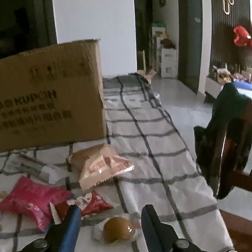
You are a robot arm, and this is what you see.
Prompt: How far does the pink packet at [33, 203] lie from the point of view of this shot? Measure in m. Tell me briefly.
Response: The camera is 0.153 m from the pink packet at [33, 203].

Prompt: How far does the dark garment at [225, 111] lie from the point of view of this shot? Measure in m. Tell me briefly.
Response: The camera is 0.333 m from the dark garment at [225, 111].

Prompt: How far does point [157, 134] lie from the point of view of this shot? Measure in m. Tell me briefly.
Response: The camera is 0.294 m from point [157, 134].

Prompt: How far does point [128, 33] lie from the point of view of this shot? Measure in m. Tell me briefly.
Response: The camera is 1.266 m from point [128, 33].

Prompt: How far does the tan bag at [101, 165] lie from the point of view of this shot? Measure in m. Tell me briefly.
Response: The camera is 0.187 m from the tan bag at [101, 165].

